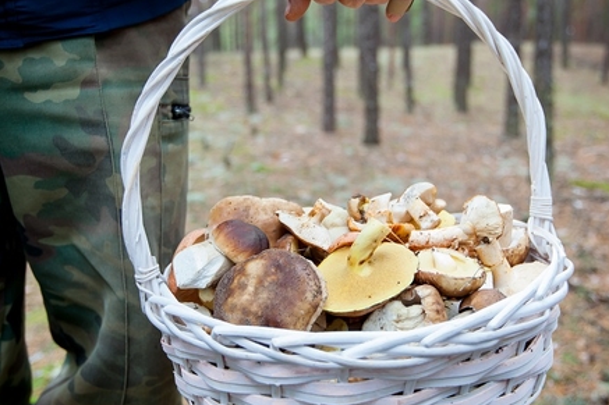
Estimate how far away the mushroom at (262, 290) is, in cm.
97.2
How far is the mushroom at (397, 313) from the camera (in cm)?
101.3
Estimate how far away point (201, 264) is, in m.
1.087
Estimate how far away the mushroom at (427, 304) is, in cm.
103.8
